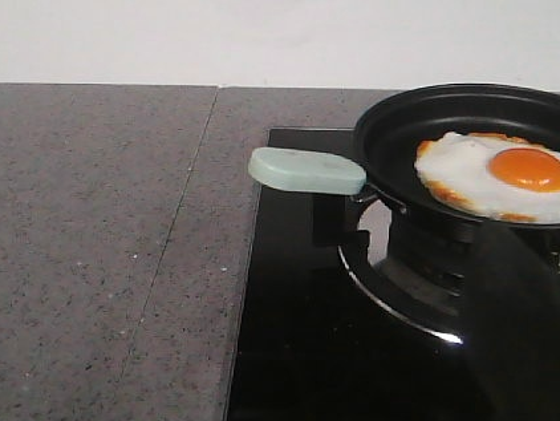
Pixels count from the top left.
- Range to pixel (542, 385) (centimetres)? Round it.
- Maybe 9 centimetres.
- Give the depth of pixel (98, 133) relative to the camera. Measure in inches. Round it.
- That's 24 inches.
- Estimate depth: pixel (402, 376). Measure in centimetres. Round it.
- 36 centimetres from the camera.
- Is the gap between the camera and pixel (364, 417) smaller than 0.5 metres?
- yes
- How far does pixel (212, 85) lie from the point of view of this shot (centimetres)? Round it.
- The camera is 69 centimetres from pixel (212, 85).
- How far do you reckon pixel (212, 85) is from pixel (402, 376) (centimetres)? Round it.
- The distance is about 42 centimetres.
